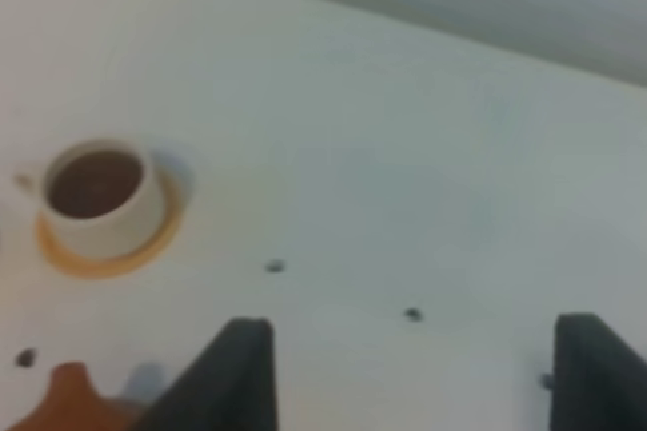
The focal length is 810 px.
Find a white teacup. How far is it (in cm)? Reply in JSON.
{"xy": [100, 227], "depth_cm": 39.0}
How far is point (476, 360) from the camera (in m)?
0.39
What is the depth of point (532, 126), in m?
0.47
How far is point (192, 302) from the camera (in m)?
0.40
